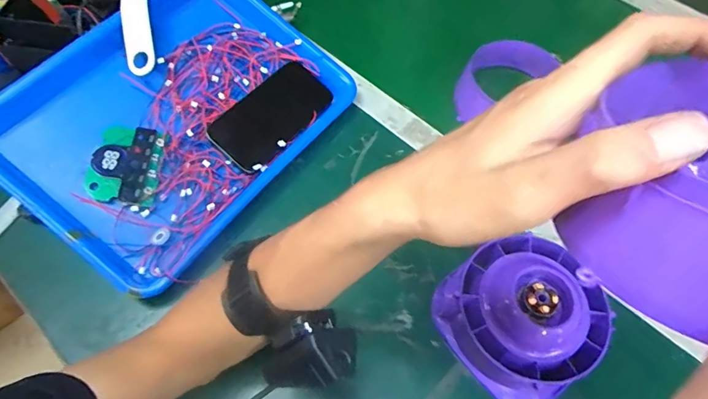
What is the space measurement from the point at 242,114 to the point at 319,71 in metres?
0.104

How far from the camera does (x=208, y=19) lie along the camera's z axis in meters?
0.582

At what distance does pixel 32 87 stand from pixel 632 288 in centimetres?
53.4

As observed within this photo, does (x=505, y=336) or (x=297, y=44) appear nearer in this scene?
(x=505, y=336)

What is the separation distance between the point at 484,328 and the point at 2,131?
502 mm

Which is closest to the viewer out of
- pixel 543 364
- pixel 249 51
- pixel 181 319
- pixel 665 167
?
pixel 665 167

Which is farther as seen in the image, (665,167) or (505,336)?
(505,336)

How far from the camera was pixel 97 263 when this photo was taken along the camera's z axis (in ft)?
1.356

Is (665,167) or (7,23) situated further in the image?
(7,23)

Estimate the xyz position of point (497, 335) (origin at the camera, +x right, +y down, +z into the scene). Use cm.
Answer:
(12.1, 11.4, 38.1)

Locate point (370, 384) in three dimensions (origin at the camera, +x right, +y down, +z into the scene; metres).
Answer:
(0.015, 0.167, 0.411)

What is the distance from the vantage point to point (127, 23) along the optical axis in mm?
500

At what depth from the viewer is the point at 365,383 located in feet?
1.348

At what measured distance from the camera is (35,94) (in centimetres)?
46.0

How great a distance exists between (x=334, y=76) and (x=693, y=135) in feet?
1.443

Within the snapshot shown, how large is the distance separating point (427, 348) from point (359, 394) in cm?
7.3

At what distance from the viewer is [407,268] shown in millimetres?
467

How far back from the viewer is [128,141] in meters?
0.472

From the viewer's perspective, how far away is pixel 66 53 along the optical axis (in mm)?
467

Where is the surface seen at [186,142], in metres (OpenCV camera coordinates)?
(-0.179, -0.061, 0.485)

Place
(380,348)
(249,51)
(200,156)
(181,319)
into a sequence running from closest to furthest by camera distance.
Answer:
(181,319) < (380,348) < (200,156) < (249,51)

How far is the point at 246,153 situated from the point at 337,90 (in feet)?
0.428

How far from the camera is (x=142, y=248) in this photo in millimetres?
442
